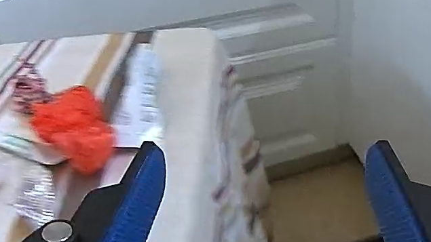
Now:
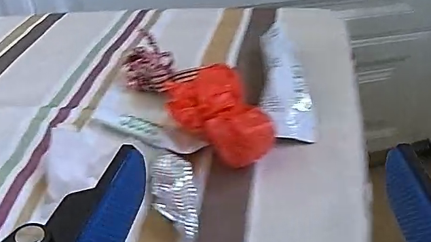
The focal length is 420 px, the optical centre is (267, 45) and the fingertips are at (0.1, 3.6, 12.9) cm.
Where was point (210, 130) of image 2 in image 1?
[60, 143]
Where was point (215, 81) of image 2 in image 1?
[71, 101]
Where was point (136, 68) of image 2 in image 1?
[21, 94]
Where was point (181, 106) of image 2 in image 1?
[41, 124]
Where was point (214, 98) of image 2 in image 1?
[66, 116]
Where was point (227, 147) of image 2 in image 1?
[76, 157]
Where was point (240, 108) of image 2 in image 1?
[88, 123]
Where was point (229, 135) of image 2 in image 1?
[73, 147]
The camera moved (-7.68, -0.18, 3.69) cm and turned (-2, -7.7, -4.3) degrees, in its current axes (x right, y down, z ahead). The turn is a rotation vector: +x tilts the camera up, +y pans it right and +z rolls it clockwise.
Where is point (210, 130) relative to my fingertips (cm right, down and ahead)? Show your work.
Match in image 1: (60, 143)
Lens distortion: too large to triangulate
Estimated depth: about 24.2 cm
Right of the camera: about -3.4 cm
Down from the camera: about 5.0 cm
From the fingertips = (right, down, depth) - fingertips = (-3.4, 5.0, 24.2) - (0.1, 3.6, 12.9) = (-3.5, 1.4, 11.3) cm
Would closing now pinch that exact spot? no
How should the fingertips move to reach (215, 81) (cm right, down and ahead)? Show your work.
Match in image 1: (71, 101)
Lens distortion: too large to triangulate
Estimated depth: about 27.2 cm
Right of the camera = (x - centre x) * depth / focal length = (215 - 267) * 27.2 / 420 = -3.4 cm
Down from the camera = (y - centre y) * depth / focal length = (81 - 45) * 27.2 / 420 = 2.3 cm
From the fingertips = (right, down, depth) - fingertips = (-3.4, 2.3, 27.2) - (0.1, 3.6, 12.9) = (-3.5, -1.3, 14.3) cm
Would closing now pinch that exact spot? no
